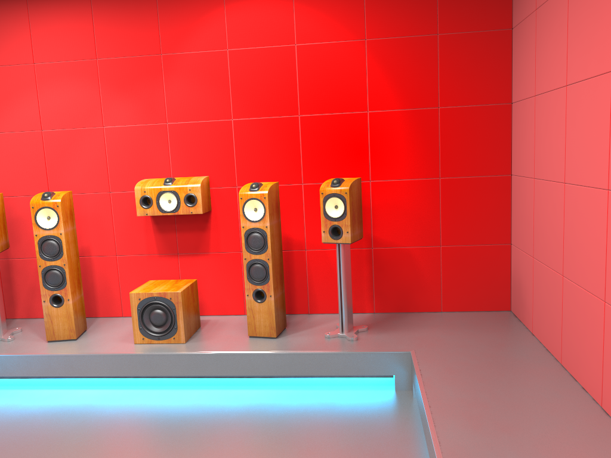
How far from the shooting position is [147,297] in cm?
353

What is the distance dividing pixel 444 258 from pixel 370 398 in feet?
4.10

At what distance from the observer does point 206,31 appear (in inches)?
151

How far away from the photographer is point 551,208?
118 inches

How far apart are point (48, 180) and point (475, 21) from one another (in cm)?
338

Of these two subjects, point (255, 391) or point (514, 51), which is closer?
point (255, 391)

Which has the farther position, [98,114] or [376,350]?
[98,114]

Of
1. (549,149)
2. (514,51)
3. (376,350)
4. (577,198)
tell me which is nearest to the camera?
(577,198)

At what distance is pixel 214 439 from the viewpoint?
280 centimetres

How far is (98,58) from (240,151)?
1.27 m

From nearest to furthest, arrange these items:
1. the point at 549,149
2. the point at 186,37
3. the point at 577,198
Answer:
the point at 577,198 → the point at 549,149 → the point at 186,37

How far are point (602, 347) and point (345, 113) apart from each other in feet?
7.36

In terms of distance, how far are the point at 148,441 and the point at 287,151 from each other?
2.14m

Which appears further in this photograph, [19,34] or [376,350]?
[19,34]

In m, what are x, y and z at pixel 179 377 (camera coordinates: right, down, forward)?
(-0.86, 1.02, 3.62)

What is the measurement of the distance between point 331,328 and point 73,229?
1.97 m

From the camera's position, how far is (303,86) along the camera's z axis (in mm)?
3827

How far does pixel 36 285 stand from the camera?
4.27 metres

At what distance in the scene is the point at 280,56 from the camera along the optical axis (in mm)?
3815

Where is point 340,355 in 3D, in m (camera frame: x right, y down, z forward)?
(0.22, 0.78, 3.26)

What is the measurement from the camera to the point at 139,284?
13.7 ft

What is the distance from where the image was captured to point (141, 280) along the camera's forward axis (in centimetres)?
417

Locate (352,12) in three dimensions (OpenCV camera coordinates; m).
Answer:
(0.33, -1.52, 3.72)
